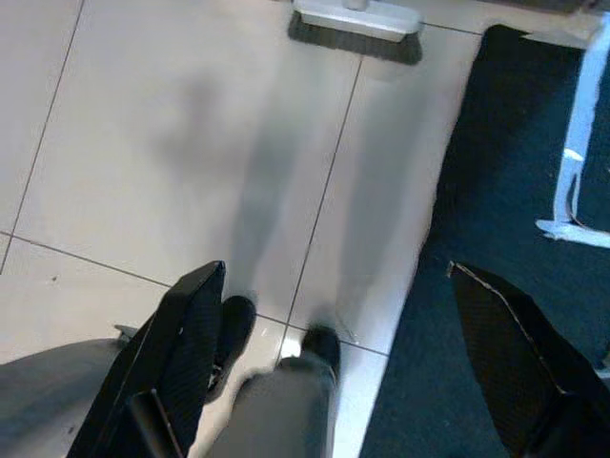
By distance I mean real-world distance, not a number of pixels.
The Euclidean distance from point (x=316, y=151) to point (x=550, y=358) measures 55.1 centimetres.
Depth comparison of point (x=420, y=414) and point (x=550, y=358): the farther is point (x=420, y=414).
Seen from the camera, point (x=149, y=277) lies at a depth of 63.6 centimetres.
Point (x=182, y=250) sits 62.6 centimetres from the camera.
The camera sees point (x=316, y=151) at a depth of 60.5 centimetres.
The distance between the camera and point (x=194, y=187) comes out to 62.1 centimetres.
